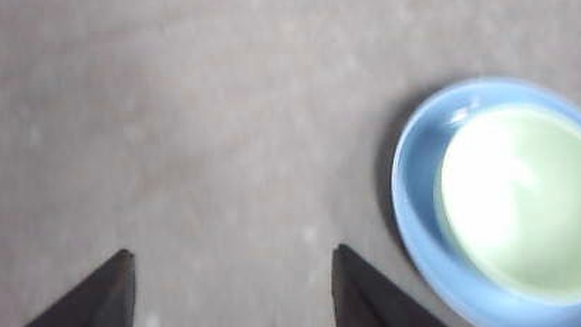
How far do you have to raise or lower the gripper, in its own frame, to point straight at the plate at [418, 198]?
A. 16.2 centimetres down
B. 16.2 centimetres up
A

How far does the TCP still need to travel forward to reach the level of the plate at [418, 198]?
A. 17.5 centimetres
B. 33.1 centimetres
B

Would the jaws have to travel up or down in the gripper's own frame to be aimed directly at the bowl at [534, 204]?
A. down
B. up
A

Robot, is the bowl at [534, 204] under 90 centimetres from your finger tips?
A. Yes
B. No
A

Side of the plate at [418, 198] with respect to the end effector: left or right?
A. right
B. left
A

